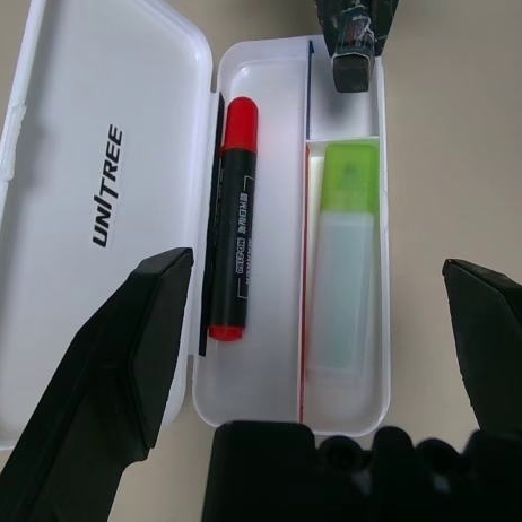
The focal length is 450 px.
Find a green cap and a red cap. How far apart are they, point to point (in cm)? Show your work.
Green cap: at (349, 189), depth ≈ 20.9 cm
Red cap: at (241, 123), depth ≈ 22.9 cm
Offset in the image plane ≈ 6.4 cm
Depth offset = 22.9 - 20.9 = 2.0 cm
Distance = √(offset in the image plane² + depth offset²) = √(6.4² + 2.0²) = 6.7 cm
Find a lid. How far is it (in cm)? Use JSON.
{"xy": [103, 172], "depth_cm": 18.7}
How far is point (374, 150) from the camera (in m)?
0.214
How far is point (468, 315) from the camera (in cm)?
10.6
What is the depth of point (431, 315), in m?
0.201
